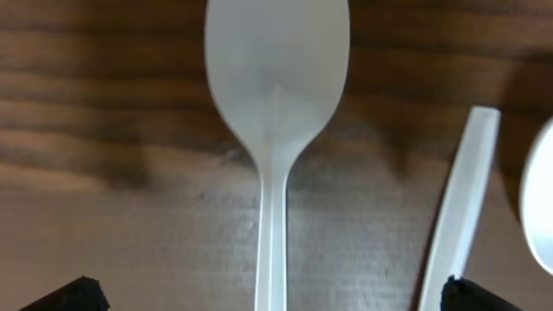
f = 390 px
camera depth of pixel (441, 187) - 5 inches
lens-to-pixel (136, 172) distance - 5 inches
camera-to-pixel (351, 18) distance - 4 inches
